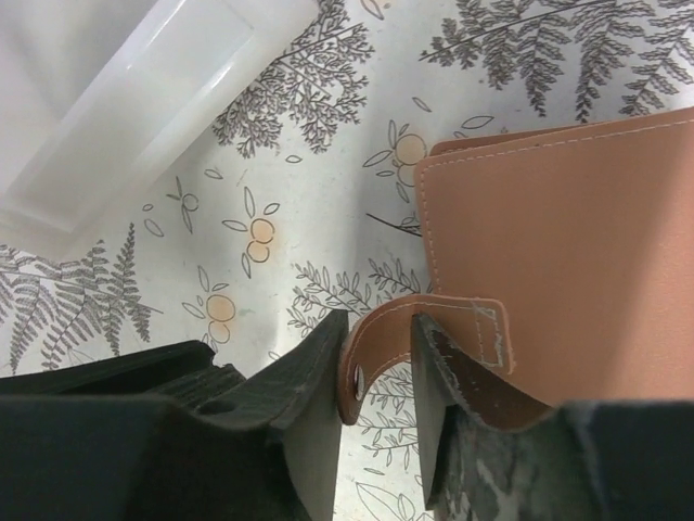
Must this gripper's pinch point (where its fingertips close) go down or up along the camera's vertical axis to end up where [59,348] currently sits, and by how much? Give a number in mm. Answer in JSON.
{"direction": "down", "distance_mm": 20}

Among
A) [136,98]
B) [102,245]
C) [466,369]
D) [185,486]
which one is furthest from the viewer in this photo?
[102,245]

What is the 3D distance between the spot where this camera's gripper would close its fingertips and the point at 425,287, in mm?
20

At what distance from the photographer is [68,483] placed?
3.1cm

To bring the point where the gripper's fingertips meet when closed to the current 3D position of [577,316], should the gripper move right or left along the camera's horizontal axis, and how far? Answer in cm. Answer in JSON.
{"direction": "right", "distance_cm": 4.8}

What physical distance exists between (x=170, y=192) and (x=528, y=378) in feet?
0.467

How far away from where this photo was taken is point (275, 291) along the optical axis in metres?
0.175

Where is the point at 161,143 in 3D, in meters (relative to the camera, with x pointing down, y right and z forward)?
(-0.034, -0.055, 0.143)

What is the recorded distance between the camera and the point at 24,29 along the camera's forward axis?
0.193 m

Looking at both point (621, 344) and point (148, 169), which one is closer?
point (621, 344)

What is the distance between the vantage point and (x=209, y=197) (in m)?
0.177

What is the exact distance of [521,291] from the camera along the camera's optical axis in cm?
12.0

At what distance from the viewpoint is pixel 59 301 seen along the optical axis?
0.215 m

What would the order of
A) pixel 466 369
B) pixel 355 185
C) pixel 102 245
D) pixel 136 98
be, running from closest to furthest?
pixel 466 369, pixel 136 98, pixel 355 185, pixel 102 245

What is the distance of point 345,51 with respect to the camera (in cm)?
14.9

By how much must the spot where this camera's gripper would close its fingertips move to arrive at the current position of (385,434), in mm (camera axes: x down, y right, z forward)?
(44, 4, 21)

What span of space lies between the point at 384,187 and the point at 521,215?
5.0cm

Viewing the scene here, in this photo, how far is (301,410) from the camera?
73 mm

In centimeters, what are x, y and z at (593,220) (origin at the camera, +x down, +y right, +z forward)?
(-1.0, 5.9, 10.8)

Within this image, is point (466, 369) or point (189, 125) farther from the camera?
point (189, 125)

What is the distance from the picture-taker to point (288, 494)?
2.52 inches

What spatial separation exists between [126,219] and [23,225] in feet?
0.143

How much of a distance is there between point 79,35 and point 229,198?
85mm

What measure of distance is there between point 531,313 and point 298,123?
0.317 ft

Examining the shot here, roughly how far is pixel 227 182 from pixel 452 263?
0.090 metres

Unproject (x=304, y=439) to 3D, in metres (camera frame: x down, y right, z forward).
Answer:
(0.027, -0.006, 0.072)

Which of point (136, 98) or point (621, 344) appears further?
point (136, 98)
